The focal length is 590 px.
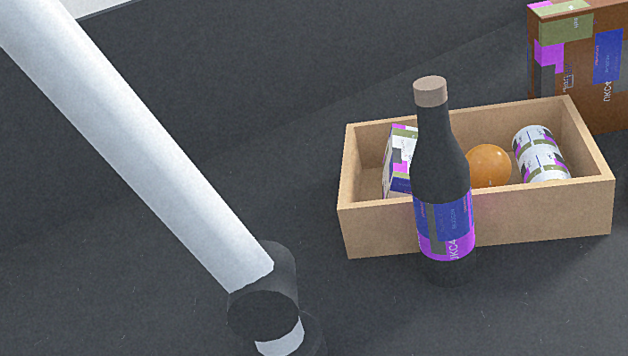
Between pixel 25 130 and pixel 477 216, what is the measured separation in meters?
0.621

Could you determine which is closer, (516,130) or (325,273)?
(325,273)

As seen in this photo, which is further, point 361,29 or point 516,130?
point 361,29

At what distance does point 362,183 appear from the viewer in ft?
2.747

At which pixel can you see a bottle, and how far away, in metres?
(441,190), 0.570 metres

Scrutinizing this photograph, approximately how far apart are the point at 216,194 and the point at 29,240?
21.34 inches

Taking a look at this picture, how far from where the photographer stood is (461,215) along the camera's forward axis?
1.936ft

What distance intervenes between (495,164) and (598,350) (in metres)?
0.259

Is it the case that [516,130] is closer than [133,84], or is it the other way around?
[516,130]

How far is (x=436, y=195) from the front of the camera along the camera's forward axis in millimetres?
574

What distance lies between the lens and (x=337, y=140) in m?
0.959

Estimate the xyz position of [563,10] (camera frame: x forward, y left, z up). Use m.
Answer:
(0.737, -0.312, 0.210)

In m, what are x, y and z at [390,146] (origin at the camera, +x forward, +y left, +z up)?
(0.766, -0.099, 0.041)

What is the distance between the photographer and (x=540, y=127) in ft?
2.512

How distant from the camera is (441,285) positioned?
642 millimetres

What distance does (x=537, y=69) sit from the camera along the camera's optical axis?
0.783 meters

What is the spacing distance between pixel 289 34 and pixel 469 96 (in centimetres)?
31.6

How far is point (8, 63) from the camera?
2.620ft
